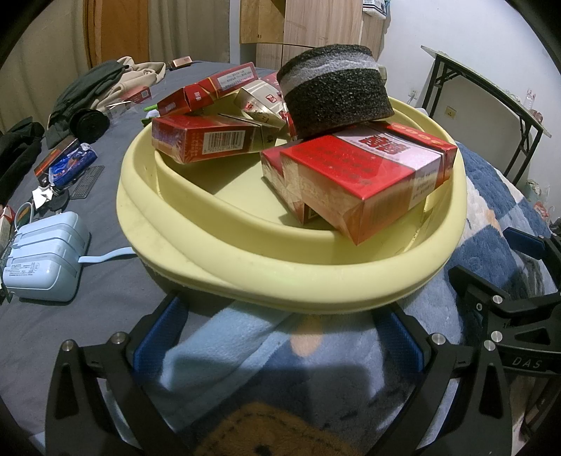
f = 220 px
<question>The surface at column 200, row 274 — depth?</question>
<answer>7.0cm.</answer>
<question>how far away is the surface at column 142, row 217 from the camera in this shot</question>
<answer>8.3cm.</answer>
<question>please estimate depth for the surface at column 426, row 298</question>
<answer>10.7cm.</answer>
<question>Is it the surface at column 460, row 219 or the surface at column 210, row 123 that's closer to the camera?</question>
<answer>The surface at column 460, row 219.</answer>
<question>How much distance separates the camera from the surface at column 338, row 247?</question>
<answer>9.2cm.</answer>
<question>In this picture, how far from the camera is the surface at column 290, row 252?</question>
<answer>9.6cm.</answer>
